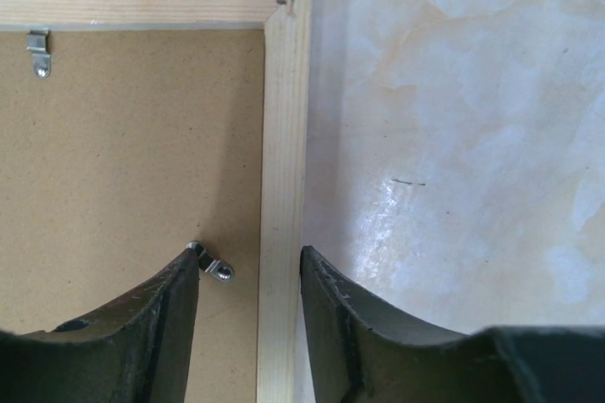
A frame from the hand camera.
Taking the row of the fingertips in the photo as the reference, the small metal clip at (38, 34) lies above it.
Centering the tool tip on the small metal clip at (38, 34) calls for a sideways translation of 0.08 metres left.
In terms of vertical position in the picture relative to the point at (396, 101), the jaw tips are further down.
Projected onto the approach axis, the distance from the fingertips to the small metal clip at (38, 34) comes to 0.06 metres.
